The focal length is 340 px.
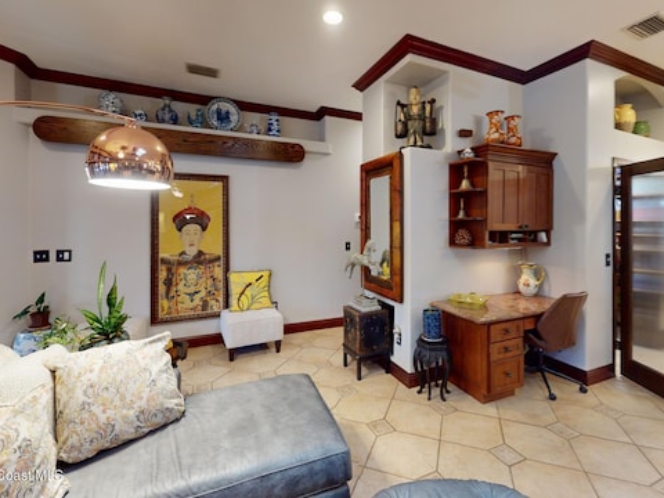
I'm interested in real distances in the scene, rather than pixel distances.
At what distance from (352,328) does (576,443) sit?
186cm

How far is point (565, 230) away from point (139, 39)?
414cm

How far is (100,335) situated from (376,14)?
114 inches

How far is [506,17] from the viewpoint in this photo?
2.48m

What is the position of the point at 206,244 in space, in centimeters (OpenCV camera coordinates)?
(-147, -6, 407)

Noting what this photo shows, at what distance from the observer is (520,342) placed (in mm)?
2659

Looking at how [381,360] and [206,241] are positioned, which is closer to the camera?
[381,360]

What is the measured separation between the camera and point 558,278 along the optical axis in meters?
3.09

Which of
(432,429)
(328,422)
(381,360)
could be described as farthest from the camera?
(381,360)

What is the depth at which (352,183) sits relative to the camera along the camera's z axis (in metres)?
4.71

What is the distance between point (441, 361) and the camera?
8.88 feet

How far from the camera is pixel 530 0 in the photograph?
7.51 feet

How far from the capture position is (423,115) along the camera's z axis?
3061 mm

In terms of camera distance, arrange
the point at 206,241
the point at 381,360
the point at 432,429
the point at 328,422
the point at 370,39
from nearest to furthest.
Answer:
the point at 328,422
the point at 432,429
the point at 370,39
the point at 381,360
the point at 206,241

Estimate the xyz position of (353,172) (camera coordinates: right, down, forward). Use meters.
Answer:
(0.32, -1.08, 4.70)

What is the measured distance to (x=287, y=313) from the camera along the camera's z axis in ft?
14.6

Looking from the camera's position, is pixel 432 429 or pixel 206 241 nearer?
pixel 432 429

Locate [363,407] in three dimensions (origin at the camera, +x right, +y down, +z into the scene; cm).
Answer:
(26, 126, 266)

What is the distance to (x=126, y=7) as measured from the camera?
251 cm

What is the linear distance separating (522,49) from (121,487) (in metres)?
3.95

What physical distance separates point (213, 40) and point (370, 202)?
2001 mm

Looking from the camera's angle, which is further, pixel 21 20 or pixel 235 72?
pixel 235 72

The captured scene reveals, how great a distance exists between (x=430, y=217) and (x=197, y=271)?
275 cm
